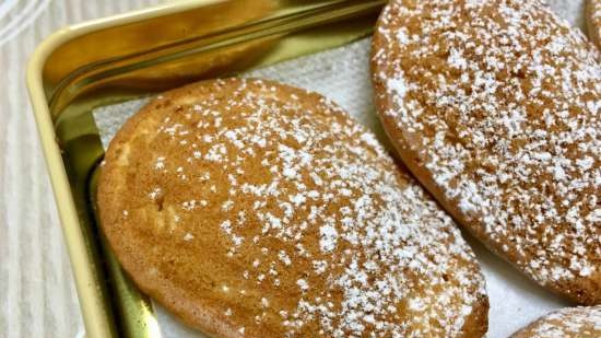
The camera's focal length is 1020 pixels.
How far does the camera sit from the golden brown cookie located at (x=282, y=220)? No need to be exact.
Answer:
0.21 m
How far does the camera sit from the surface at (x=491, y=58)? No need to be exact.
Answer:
0.23 m
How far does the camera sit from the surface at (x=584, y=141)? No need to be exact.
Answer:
0.23 m
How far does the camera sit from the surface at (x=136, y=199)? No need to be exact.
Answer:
0.22 m
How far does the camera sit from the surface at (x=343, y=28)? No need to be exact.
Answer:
0.26 m
